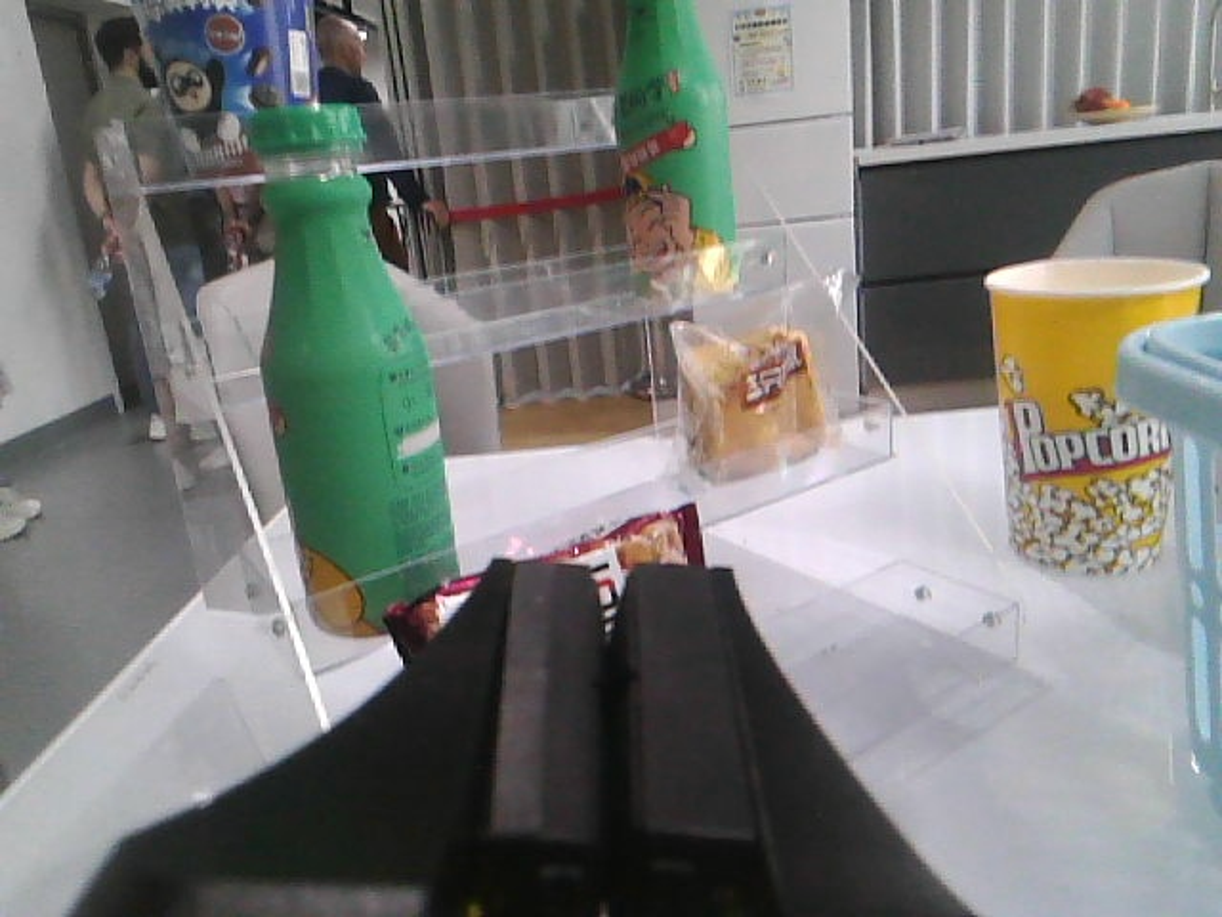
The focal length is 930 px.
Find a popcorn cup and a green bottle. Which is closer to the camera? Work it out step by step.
Popcorn cup: pixel (1089, 459), depth: about 55.5 cm
Green bottle: pixel (346, 358), depth: about 35.8 cm
Depths: 35.8 < 55.5
Answer: green bottle
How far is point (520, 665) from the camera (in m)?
0.091
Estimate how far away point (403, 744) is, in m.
0.076
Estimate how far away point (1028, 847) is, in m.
0.373
